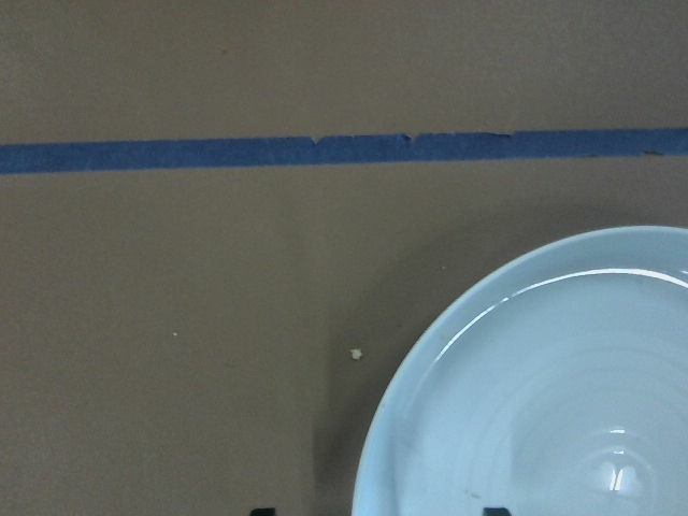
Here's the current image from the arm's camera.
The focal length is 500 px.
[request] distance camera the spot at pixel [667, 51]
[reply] Maybe 17.8 centimetres.
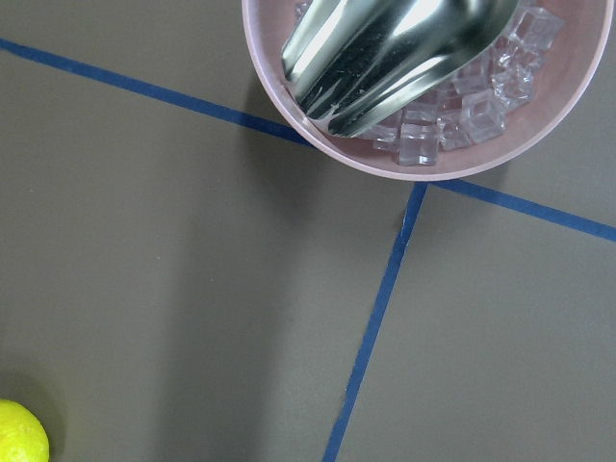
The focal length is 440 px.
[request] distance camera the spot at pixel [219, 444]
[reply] Maybe 36.4 centimetres.
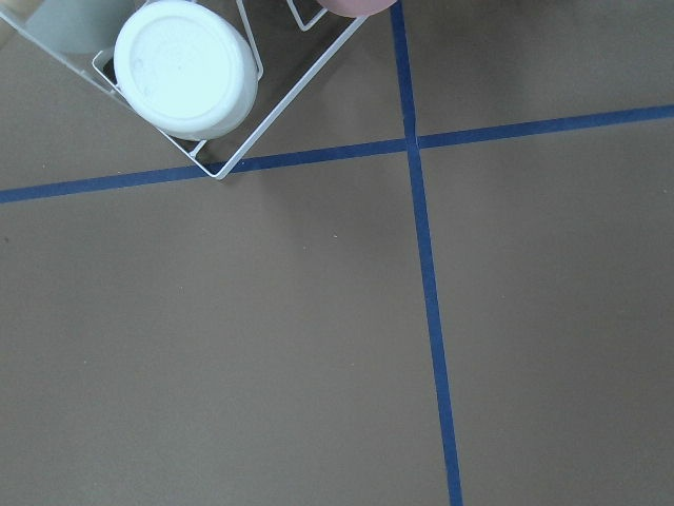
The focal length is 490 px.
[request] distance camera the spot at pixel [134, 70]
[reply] Maybe 21.6 centimetres.
